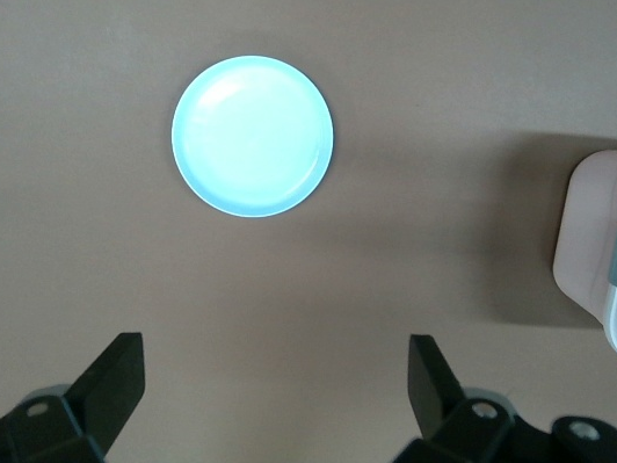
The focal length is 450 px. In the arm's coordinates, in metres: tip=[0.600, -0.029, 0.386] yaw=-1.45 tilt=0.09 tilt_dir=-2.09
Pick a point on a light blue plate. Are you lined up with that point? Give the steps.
Light blue plate: pixel (252, 131)
Where the gripper would land: (272, 196)
Error right in the picture ≈ -0.021 m
Error up in the picture ≈ 0.078 m
Picture right, in the arm's axes = (cos(yaw), sin(yaw)) = (cos(-1.45), sin(-1.45)) = (0.121, -0.993)
Picture up, in the arm's axes = (-sin(yaw), cos(yaw)) = (0.993, 0.121)
Move = error right × picture right + error up × picture up = -0.021 × (0.121, -0.993) + 0.078 × (0.993, 0.121) = (0.075, 0.030) m
New position = tip + move = (0.600, -0.029) + (0.075, 0.030) = (0.675, 0.001) m
Distance to move = √(0.075² + 0.030²) = 0.081 m
Lined up (within 0.02 m)? 0.081 ≥ 0.02, so no
